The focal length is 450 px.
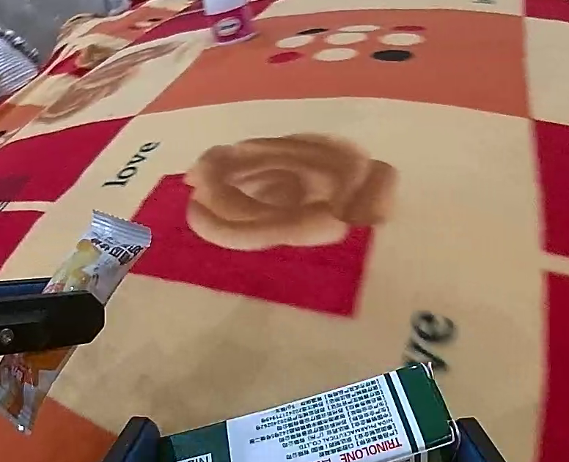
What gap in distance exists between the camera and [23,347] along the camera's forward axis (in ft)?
0.392

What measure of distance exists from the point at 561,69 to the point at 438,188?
0.210 meters

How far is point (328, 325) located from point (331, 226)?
0.061 metres

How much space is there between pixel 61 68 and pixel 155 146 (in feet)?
2.234

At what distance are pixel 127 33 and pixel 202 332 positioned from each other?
0.988 meters

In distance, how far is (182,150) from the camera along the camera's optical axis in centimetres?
33.4

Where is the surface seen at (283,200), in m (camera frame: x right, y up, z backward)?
(-0.001, 0.017, -0.256)

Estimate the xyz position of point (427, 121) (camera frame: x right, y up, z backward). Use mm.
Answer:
(93, 75, -286)

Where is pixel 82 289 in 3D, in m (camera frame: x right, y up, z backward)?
(-0.071, -0.018, -0.146)

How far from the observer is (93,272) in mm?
150

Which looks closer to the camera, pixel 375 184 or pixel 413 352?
pixel 413 352

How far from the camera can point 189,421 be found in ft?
0.551

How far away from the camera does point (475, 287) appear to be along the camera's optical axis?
0.182 meters

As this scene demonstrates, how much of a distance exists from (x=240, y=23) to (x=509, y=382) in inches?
19.01

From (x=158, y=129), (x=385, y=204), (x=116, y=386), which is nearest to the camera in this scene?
(x=116, y=386)

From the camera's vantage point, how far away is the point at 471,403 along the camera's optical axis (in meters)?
0.146

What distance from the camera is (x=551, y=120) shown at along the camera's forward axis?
26.3cm

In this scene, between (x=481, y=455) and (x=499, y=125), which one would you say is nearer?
(x=481, y=455)

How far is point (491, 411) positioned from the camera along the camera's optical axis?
14.1 cm

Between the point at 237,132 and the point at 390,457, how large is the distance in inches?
11.05

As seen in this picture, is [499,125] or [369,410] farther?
[499,125]

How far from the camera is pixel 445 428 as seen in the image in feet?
0.293

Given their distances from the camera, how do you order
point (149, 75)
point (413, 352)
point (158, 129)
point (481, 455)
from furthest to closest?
1. point (149, 75)
2. point (158, 129)
3. point (413, 352)
4. point (481, 455)
